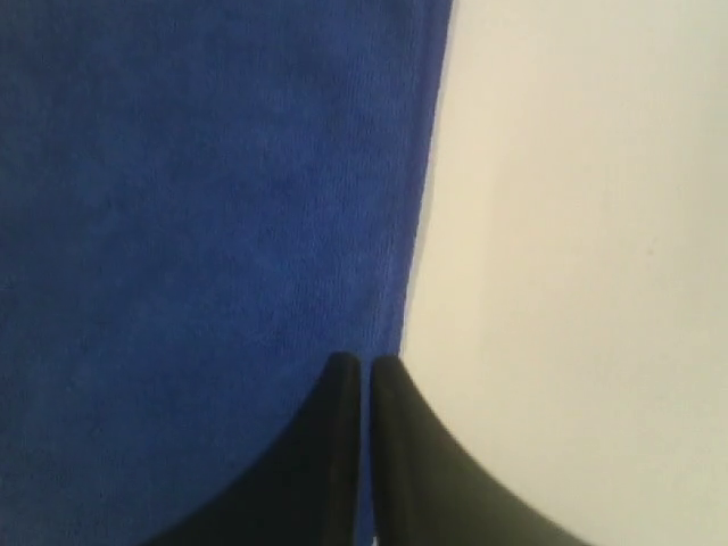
The camera's distance to point x=320, y=42 comes out to 17cm.
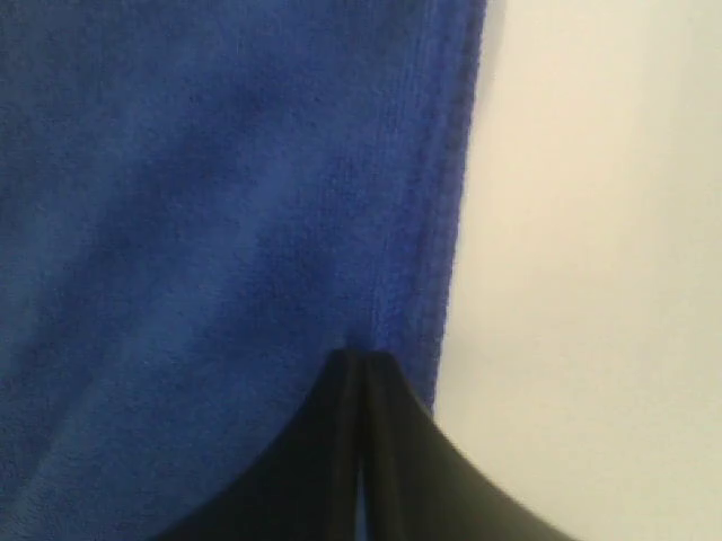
The camera's distance to point x=563, y=210 comes out to 12cm.
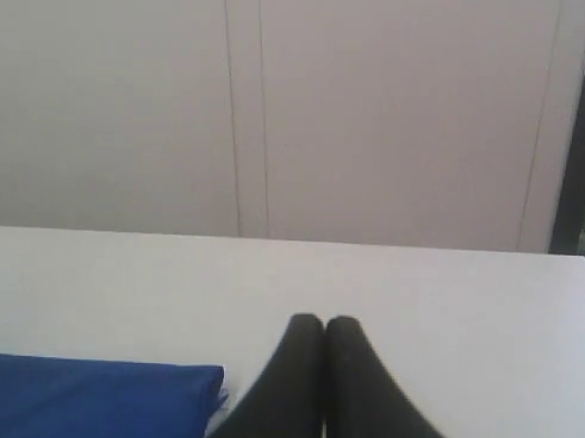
The camera's distance to point x=548, y=166 comes out to 101cm.
